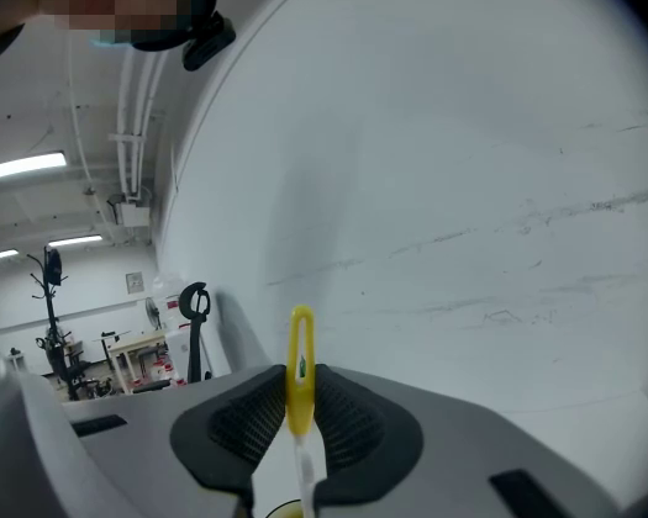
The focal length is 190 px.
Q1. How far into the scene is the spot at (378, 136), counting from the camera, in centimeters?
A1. 32.6 centimeters or so.

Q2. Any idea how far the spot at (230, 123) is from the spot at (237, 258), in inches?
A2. They're about 25.0 inches apart.

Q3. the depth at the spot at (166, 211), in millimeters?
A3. Somewhere near 2156 millimeters.

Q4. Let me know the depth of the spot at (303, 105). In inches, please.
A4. It's roughly 16.9 inches from the lens.

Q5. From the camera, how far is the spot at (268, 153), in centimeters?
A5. Around 53.5 centimeters.

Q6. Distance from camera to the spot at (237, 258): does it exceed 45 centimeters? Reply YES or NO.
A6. YES

